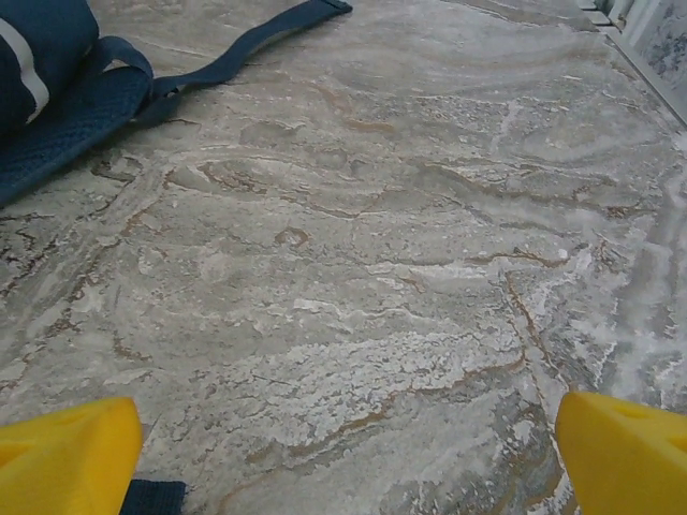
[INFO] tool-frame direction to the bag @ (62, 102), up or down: up
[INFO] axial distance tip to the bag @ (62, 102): 17 centimetres
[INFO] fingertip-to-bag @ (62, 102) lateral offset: 15 centimetres to the left
